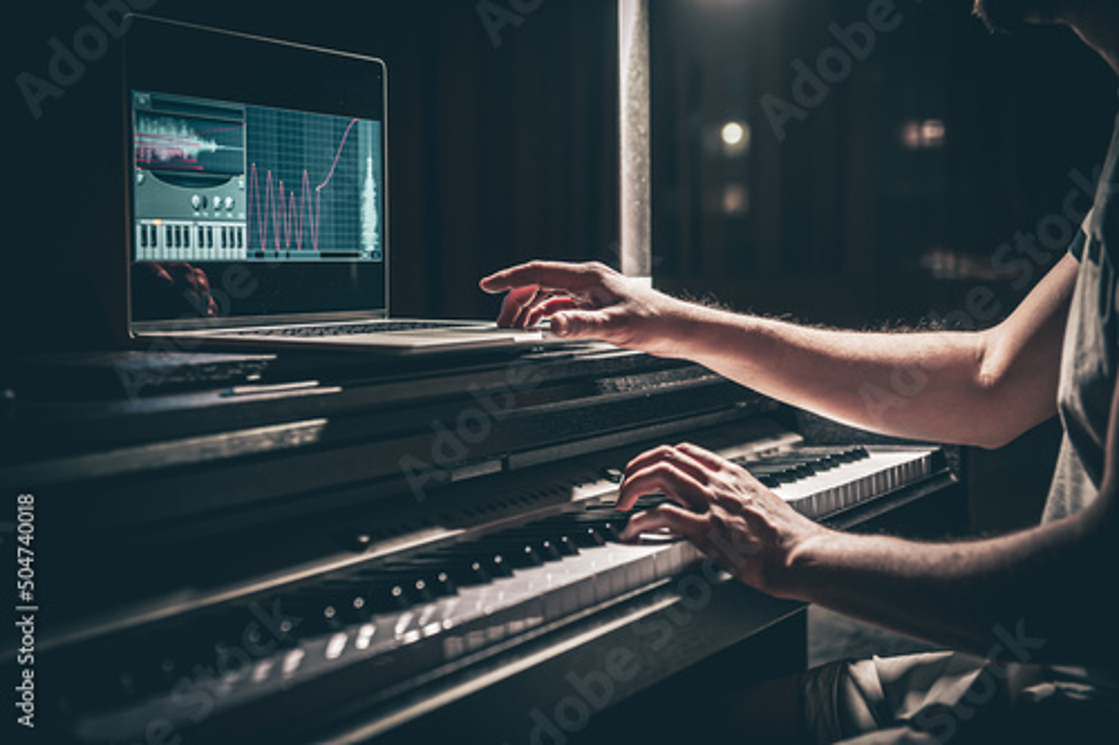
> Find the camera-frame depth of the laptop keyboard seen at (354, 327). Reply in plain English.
From the viewpoint of this photo, the laptop keyboard seen at (354, 327) is 1.11 m away.
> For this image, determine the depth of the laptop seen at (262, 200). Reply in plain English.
The laptop seen at (262, 200) sits 1.10 m from the camera.
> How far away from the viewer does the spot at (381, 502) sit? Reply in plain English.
The distance from the camera to the spot at (381, 502) is 0.93 m.
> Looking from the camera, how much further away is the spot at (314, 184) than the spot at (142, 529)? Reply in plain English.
Along the optical axis, the spot at (314, 184) is offset behind the spot at (142, 529) by 0.32 m.
